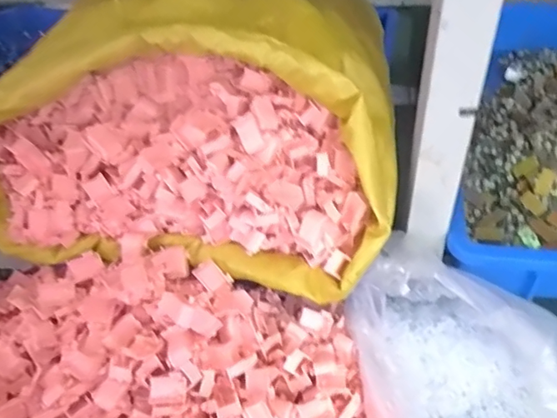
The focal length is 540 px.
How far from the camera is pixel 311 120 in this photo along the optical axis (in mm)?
507

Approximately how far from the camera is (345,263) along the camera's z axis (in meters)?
0.47

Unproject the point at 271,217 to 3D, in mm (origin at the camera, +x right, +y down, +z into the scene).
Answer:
(-6, 8, 471)

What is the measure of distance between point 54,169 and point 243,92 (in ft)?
0.65

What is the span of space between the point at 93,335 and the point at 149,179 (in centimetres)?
14.6

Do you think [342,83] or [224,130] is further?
[224,130]

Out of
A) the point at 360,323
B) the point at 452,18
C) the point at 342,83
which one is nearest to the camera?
the point at 452,18

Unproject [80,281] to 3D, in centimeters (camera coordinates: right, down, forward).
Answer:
(-18.4, 6.8, 51.5)

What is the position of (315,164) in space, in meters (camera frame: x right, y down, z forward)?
(0.034, -0.041, 0.491)

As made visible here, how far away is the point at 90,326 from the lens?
48.7 centimetres

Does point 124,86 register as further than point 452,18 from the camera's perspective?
Yes

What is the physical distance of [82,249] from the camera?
0.52 m

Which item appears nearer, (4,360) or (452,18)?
(452,18)

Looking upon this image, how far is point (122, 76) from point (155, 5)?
72 mm

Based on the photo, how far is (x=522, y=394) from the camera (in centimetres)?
45.7

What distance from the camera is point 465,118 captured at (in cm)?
42.2

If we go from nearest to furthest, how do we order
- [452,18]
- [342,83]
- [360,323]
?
[452,18]
[342,83]
[360,323]

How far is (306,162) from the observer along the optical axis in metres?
0.49

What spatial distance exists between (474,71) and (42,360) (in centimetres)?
43.5

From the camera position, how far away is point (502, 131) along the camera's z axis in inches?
26.76

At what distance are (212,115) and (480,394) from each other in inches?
13.75

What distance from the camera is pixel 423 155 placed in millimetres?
453

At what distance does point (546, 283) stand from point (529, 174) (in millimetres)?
154
